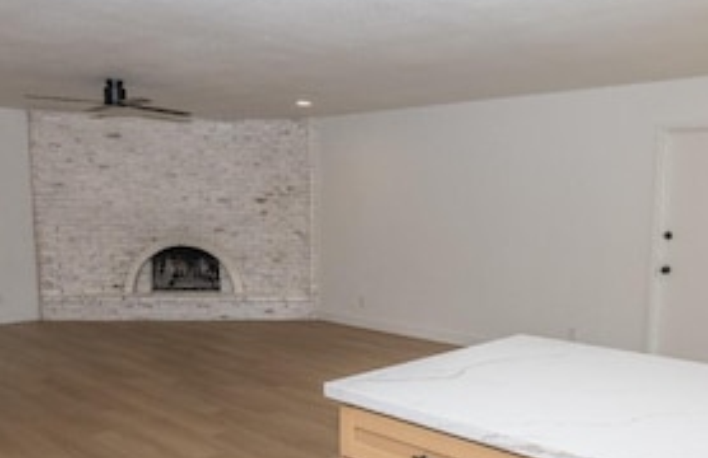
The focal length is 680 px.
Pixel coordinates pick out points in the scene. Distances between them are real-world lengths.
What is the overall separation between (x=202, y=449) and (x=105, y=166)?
5.48m

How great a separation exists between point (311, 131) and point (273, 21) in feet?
15.6

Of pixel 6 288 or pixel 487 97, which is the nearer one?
pixel 487 97

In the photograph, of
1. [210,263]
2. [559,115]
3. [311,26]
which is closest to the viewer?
[311,26]

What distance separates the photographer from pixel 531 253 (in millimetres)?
6230

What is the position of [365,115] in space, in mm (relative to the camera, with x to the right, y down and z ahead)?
(208, -1268, 8063)

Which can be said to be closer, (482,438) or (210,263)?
(482,438)

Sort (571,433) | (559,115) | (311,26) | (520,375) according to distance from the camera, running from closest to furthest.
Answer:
(571,433) → (520,375) → (311,26) → (559,115)

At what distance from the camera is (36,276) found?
869 cm

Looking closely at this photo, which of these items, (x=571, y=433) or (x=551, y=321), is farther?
(x=551, y=321)

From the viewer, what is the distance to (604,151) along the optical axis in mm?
5645

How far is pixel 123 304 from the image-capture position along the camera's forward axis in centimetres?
872

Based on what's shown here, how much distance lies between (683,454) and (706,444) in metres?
0.09

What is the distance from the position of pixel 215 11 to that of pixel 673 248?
378 cm

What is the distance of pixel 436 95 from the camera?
646 cm

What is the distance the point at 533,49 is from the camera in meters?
4.33

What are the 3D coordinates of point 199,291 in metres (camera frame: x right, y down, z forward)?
(-1.87, 0.84, 9.04)

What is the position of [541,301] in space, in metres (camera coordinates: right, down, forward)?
(1.79, 0.69, 6.13)

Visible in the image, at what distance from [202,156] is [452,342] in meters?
3.97

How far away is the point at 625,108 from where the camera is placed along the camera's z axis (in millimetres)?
5505

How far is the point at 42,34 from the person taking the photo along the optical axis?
15.0 feet

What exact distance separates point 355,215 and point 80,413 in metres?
4.09

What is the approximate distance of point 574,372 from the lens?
6.80 ft
